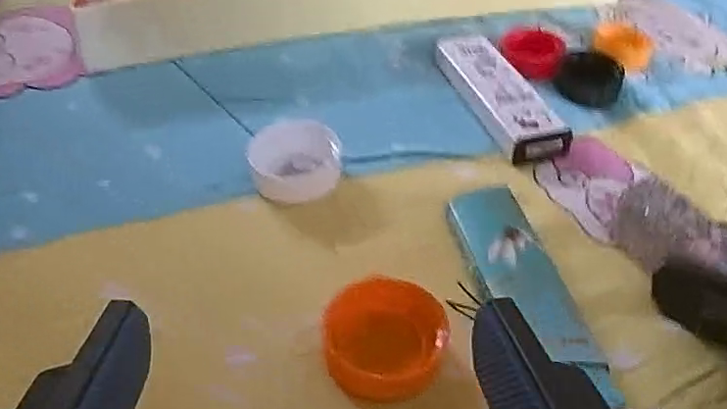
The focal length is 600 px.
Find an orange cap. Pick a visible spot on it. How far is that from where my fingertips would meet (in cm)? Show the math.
Where the fingertips would meet: at (313, 308), depth: about 13.1 cm
Orange cap: at (386, 350), depth: about 14.0 cm
Ahead = object depth - fingertip depth = 14.0 - 13.1 = 0.9 cm
Right of the fingertips: about 1.8 cm
Down from the fingertips: about 1.4 cm
Straight-line distance = sqrt(ahead^2 + right^2 + down^2) = sqrt(0.9^2 + 1.8^2 + 1.4^2) = 2.5 cm
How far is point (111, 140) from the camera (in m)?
0.221
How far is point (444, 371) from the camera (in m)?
0.139
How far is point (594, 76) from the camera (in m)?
0.230
